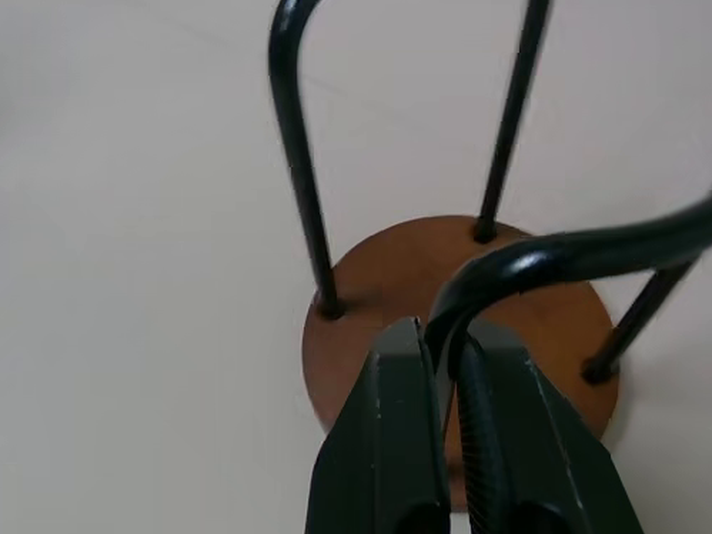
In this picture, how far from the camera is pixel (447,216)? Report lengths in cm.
about 20.9 centimetres

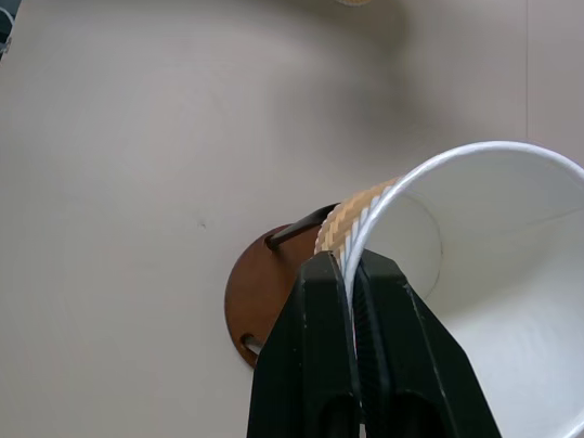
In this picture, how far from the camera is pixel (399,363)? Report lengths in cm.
about 6.3 centimetres

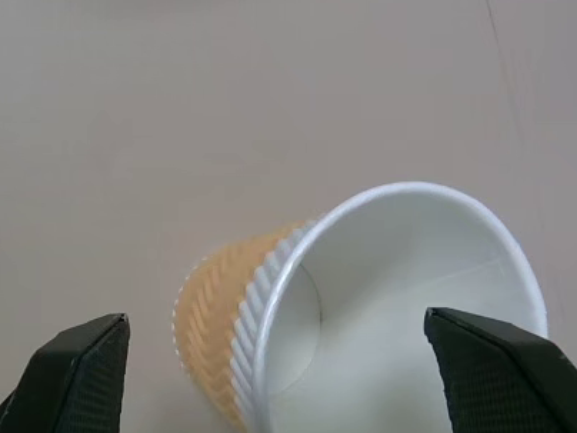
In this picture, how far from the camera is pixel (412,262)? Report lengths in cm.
about 14.9 centimetres

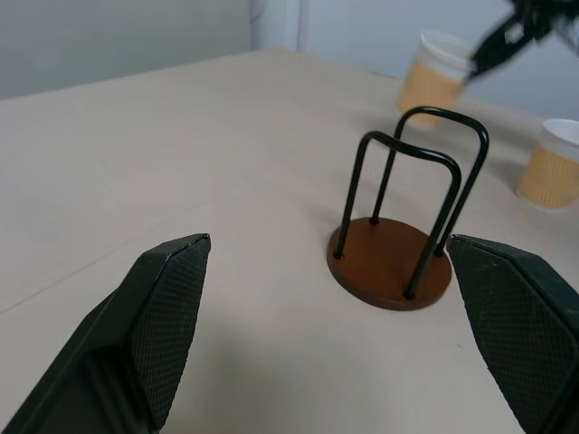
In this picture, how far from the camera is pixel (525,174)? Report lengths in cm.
about 38.8 centimetres

